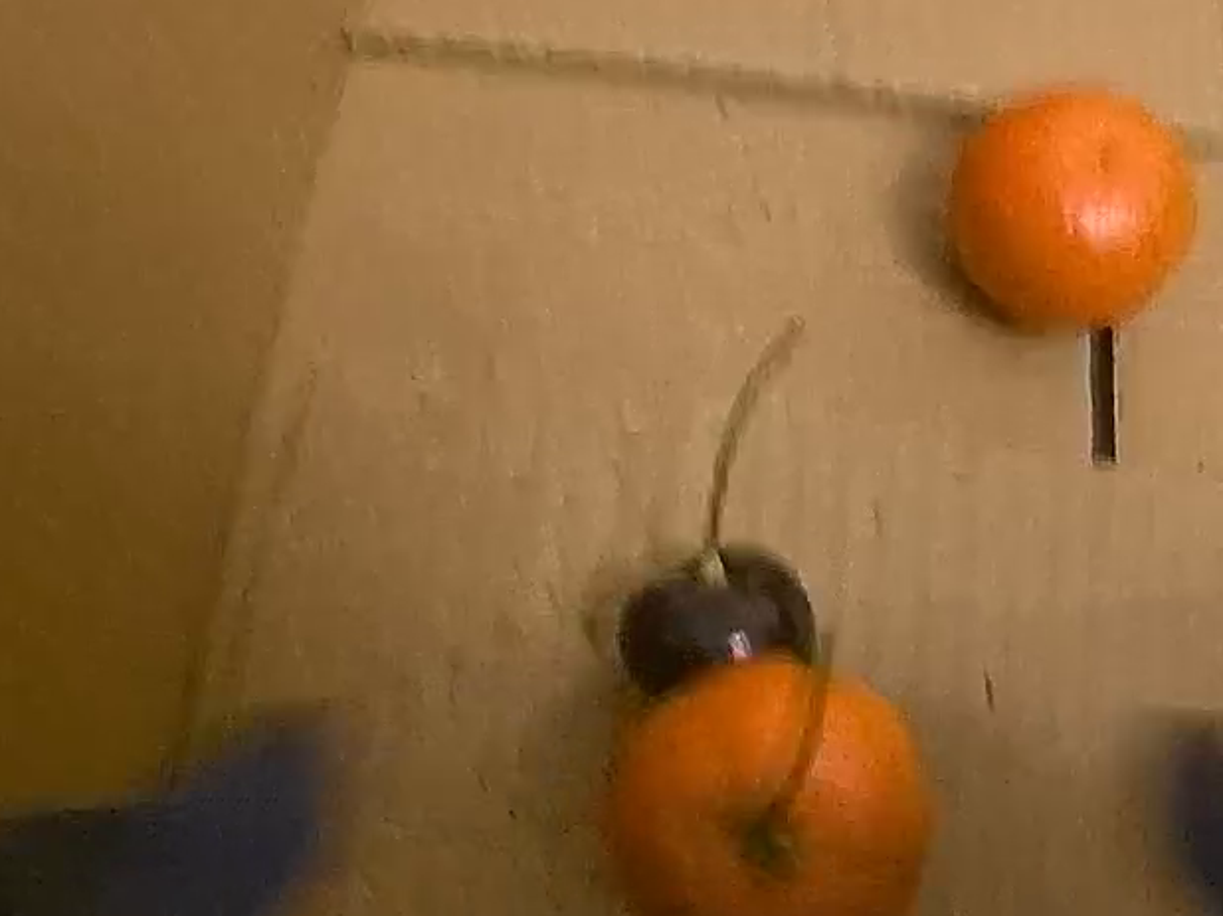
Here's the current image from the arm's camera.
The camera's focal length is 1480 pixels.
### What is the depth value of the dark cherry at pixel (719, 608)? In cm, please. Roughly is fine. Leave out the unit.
19

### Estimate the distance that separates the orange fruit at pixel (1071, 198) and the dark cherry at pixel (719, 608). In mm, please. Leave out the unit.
80

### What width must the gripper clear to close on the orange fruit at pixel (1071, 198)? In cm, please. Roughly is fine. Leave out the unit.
4

